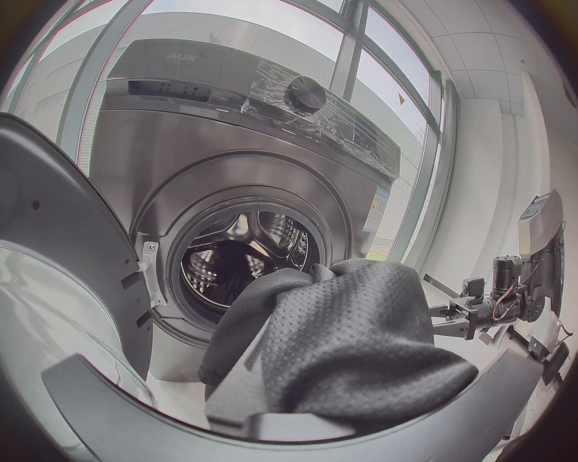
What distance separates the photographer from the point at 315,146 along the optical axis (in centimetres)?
22.6

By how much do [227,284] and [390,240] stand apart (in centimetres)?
181.5

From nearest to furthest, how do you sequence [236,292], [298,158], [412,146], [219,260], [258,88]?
[258,88] → [298,158] → [236,292] → [219,260] → [412,146]

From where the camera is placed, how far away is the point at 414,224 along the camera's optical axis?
1.592 m

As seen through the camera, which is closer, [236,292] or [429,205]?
[236,292]

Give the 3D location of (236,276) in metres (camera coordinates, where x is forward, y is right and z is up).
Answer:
(0.490, -0.174, -0.156)

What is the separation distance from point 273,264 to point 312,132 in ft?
1.770

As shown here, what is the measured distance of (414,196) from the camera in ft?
4.962

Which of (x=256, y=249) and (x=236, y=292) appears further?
(x=256, y=249)

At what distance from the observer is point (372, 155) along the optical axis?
0.269m

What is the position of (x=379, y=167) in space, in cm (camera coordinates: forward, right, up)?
(29.1, 19.2, 13.2)

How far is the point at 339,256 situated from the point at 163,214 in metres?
0.354

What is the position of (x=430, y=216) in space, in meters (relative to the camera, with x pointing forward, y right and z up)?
(1.496, 1.717, 0.167)

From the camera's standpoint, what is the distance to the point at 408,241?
1.641 metres

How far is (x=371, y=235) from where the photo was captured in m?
0.371

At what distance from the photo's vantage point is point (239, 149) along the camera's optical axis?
0.190m

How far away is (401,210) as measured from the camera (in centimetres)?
153.3

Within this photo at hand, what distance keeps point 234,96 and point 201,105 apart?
0.044 meters

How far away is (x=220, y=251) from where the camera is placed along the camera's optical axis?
53.6cm

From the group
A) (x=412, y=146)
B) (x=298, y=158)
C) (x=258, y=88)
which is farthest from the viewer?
(x=412, y=146)

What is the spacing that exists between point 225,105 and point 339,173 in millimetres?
208

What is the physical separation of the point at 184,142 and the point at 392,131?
63.84 inches

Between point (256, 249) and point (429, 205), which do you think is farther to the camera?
point (429, 205)
